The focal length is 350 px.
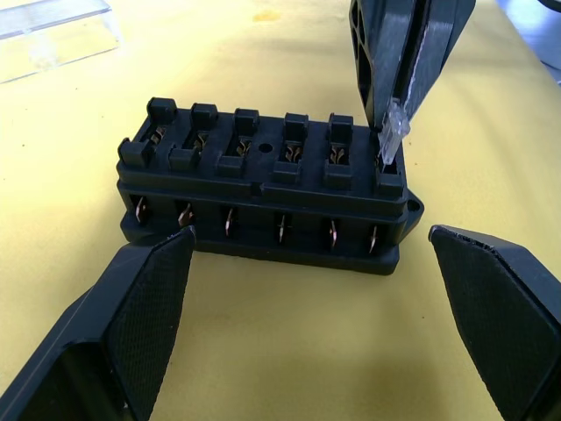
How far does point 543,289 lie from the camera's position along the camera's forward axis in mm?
63

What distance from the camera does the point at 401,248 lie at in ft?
0.40

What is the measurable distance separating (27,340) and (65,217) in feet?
0.15

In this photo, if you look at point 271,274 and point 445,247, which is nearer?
point 445,247

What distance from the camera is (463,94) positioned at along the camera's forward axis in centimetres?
18.0

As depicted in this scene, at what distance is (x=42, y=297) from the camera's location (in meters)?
0.11

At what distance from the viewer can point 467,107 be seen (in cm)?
17.3

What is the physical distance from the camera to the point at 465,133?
16.0 cm

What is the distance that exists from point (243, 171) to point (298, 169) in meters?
0.02

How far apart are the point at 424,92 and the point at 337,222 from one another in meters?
0.05

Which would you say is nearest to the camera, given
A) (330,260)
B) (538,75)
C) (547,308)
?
(547,308)

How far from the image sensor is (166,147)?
0.374 feet

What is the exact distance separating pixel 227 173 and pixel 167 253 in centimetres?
3.4

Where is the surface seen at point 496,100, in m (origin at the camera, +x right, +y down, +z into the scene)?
(0.111, -0.056, 0.177)

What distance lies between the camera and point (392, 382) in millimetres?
94

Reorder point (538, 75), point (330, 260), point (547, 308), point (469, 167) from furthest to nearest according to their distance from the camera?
point (538, 75) > point (469, 167) > point (330, 260) > point (547, 308)

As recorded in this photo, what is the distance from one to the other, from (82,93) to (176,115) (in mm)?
91

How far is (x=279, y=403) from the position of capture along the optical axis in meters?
0.09

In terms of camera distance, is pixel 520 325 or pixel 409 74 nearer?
pixel 520 325

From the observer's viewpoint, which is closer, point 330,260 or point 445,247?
point 445,247

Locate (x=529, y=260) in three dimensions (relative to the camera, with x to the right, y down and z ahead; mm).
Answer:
(52, 11, 71)

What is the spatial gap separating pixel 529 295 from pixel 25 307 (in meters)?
0.14

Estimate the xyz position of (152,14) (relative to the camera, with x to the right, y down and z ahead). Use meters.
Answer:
(-0.089, -0.134, 0.237)
